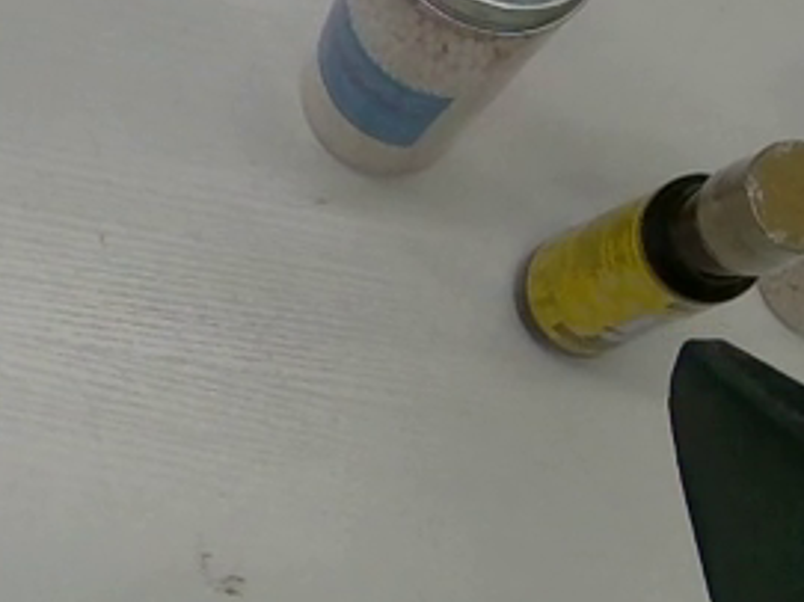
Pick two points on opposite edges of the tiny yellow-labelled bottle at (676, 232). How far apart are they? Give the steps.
True span ≈ 3.4 cm
Endpoints: (657, 192), (711, 307)
Apparent span = √((711 - 657)² + (307 - 192)²) = 127 px
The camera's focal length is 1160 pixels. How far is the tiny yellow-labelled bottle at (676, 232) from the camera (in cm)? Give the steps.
Distance from the camera = focal length · true span / apparent span = 1160 · 3.4 / 127 = 31.1 cm
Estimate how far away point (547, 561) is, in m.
0.387
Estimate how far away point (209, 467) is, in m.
0.372
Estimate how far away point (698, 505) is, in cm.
13.8
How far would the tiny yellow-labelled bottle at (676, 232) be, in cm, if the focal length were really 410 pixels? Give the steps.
Distance from the camera = focal length · true span / apparent span = 410 · 3.4 / 127 = 11.0 cm
